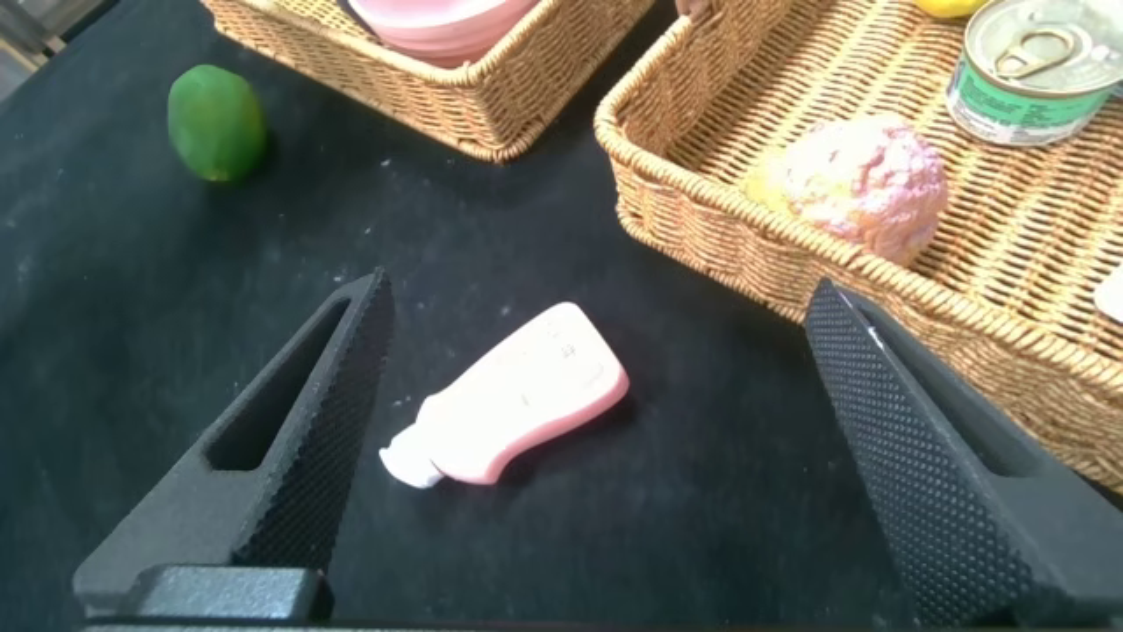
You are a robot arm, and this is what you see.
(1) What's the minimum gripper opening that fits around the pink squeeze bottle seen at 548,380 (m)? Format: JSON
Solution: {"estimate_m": 0.046}
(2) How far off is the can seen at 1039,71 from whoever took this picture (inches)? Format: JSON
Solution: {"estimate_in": 9.6}
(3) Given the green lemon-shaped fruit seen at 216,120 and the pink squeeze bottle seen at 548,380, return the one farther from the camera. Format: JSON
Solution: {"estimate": "green lemon-shaped fruit"}
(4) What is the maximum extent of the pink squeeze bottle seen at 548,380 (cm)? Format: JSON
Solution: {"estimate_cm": 11.3}
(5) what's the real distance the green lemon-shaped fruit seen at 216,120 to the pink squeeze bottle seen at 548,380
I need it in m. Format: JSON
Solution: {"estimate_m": 0.306}
